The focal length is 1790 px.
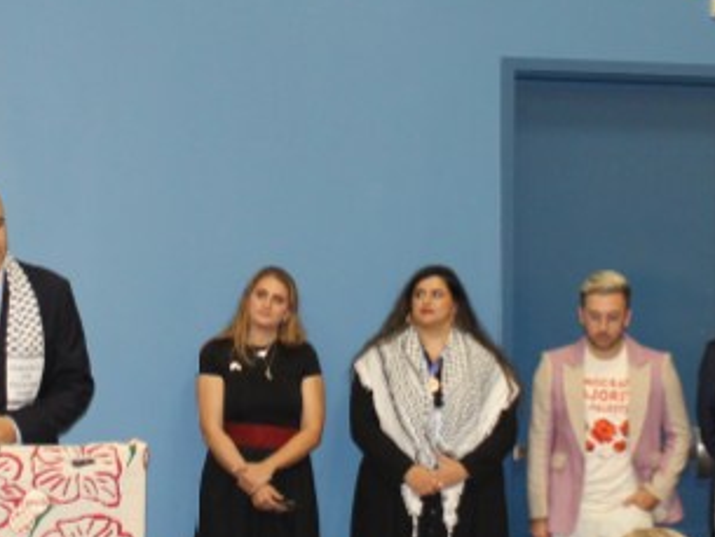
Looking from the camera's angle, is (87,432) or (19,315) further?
(87,432)

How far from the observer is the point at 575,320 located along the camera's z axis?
659 centimetres

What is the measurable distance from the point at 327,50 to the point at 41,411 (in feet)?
7.50

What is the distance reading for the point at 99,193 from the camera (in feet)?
19.8

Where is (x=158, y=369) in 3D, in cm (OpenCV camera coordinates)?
(-68, 34, 605)

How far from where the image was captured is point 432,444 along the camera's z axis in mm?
5829

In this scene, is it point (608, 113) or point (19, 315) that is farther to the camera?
point (608, 113)

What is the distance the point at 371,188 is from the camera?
626 centimetres

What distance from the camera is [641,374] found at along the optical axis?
601cm

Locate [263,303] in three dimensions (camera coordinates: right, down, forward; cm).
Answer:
(-30, 11, 578)

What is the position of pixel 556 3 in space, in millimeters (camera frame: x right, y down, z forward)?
(703, -940, 6463)

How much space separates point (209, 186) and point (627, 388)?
5.09 ft

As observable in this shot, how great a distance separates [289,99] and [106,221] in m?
0.76

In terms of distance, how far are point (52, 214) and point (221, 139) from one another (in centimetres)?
64

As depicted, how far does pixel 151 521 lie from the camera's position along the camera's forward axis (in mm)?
6031

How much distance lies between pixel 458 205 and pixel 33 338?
2.27 m

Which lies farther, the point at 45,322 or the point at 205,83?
the point at 205,83

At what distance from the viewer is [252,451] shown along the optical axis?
5757 mm

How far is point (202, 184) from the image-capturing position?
6.11 m

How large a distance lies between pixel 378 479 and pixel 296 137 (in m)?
1.22

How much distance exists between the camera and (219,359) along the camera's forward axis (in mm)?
5798
